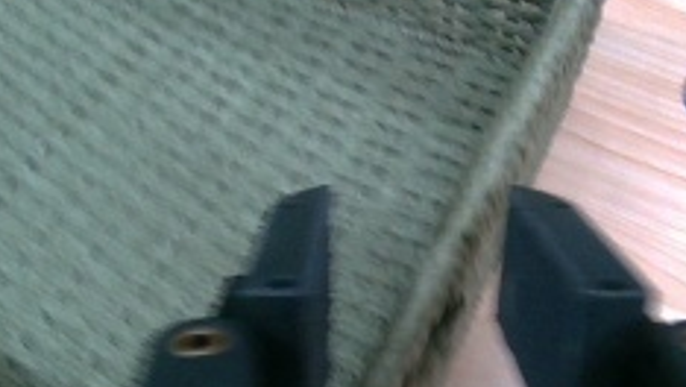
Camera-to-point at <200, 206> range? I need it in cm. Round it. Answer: 25
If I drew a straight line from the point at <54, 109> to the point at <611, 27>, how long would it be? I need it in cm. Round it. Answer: 26
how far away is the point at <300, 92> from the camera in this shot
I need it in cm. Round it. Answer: 28
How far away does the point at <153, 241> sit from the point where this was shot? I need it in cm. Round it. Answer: 24
